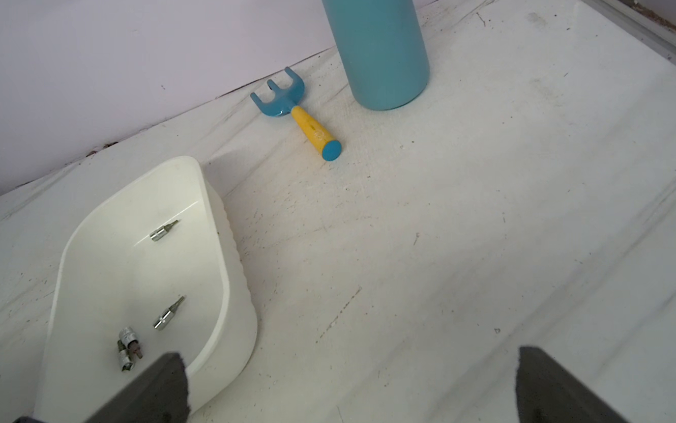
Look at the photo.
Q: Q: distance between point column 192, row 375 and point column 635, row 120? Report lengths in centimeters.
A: roughly 39.7 cm
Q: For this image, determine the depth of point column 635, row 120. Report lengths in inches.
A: roughly 11.1 in
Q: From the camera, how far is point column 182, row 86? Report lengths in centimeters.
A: roughly 55.2 cm
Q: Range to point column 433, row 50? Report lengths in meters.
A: roughly 0.432 m
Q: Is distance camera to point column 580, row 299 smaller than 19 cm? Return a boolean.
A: false
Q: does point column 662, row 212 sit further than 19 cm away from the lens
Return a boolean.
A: true
